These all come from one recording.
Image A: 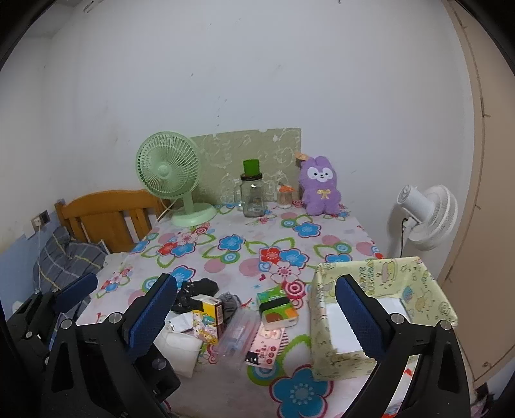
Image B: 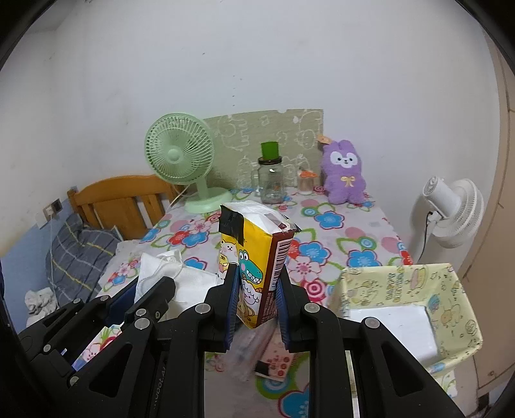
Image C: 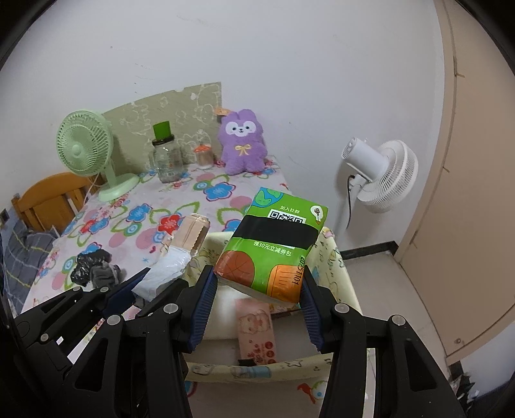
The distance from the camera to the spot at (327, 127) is 64.6 centimetres.
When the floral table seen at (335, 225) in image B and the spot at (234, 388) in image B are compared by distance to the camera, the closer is the spot at (234, 388) in image B.
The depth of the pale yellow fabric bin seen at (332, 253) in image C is 19.7 centimetres.
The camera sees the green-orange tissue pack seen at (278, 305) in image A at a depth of 29.8 centimetres.
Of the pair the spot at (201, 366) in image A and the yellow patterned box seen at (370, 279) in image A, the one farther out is the yellow patterned box seen at (370, 279) in image A.
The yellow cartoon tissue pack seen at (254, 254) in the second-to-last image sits 9.9 centimetres from the camera.
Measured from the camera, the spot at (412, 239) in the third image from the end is 61.7 centimetres away.
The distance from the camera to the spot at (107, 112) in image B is 62.1 centimetres.
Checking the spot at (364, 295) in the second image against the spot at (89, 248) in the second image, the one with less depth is the spot at (364, 295) in the second image.
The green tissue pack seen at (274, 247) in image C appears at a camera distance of 10.8 centimetres.
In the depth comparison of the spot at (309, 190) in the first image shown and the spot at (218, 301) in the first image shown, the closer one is the spot at (218, 301) in the first image shown.
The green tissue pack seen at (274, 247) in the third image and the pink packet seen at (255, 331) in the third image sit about 13.5 centimetres from each other.
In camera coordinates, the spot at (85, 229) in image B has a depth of 88.0 centimetres.
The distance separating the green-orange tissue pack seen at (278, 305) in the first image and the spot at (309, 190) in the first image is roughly 43.4 centimetres.
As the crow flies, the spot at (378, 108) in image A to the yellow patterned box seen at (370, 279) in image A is 68.6 centimetres.
